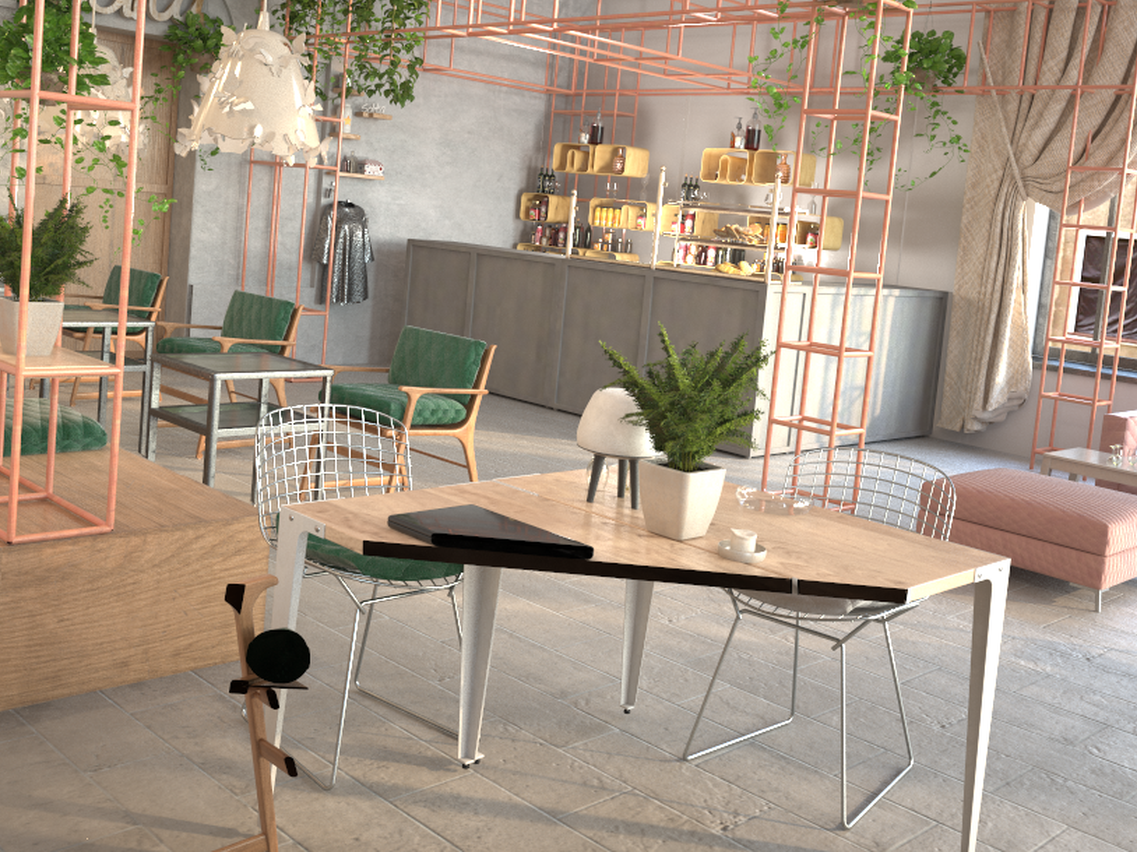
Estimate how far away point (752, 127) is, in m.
10.958
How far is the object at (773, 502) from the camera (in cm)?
344.3
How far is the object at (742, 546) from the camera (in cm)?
291.4
